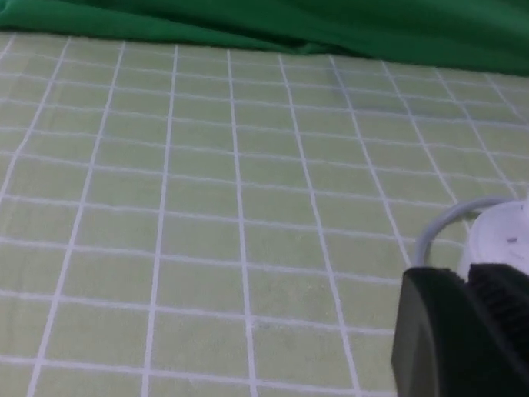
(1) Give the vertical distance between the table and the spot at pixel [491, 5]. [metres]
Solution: ~0.063 metres
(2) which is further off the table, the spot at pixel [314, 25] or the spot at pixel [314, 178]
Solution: the spot at pixel [314, 25]
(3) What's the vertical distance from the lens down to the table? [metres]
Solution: ~0.246 metres
